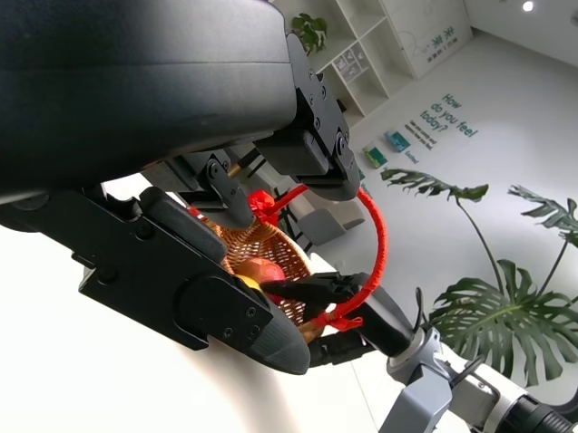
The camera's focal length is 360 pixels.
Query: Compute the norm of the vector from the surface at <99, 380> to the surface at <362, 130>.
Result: 406 cm
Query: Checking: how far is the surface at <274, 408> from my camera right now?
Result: 40 cm
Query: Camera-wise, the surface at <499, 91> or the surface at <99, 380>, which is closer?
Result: the surface at <99, 380>
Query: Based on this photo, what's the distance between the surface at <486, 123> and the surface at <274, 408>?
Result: 345 cm
